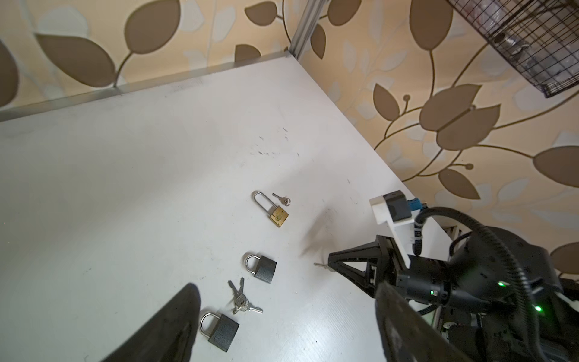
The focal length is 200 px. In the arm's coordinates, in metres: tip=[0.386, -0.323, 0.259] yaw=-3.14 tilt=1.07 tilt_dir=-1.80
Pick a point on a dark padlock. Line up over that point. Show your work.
Dark padlock: at (224, 332)
Where the gripper would land: (218, 311)
Gap right in the image ≈ 0.011 m
Gap up in the image ≈ -0.023 m
Image right, in the arm's axes = (cos(yaw), sin(yaw)) = (cos(-3.14), sin(-3.14)) = (-1.000, -0.002)
Image up, in the arm's axes = (-sin(yaw), cos(yaw)) = (0.002, -1.000)
Move = gap right × image right + gap up × image up = 0.011 × (-1.000, -0.002) + (-0.023) × (0.002, -1.000) = (-0.011, 0.023) m
Target = tip + move = (0.386, -0.323) + (-0.011, 0.023) = (0.375, -0.300) m
Length of the move = √((-0.011)² + 0.023²) = 0.025 m
Lined up before moving (within 0.02 m)? 0.025 ≥ 0.02, so no
